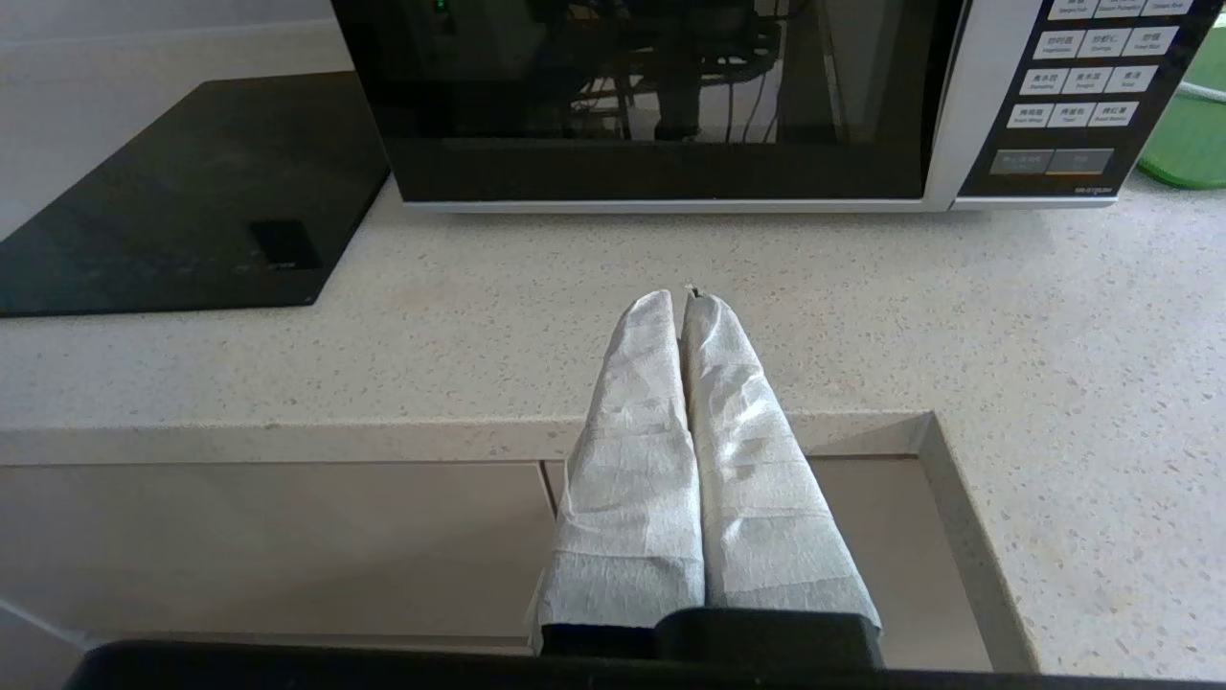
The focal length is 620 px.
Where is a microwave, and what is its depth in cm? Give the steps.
Location: (585, 106)
Opposite edges: (370, 106), (1165, 106)
Span in pixels = 1165 - 370 = 795 px
Real span: about 50.4 cm
Depth = focal length * real span / span in pixels = 620 * 50.4 / 795 = 39.3 cm
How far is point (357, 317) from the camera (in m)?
0.432
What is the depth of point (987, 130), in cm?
38.4
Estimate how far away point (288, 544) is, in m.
0.477
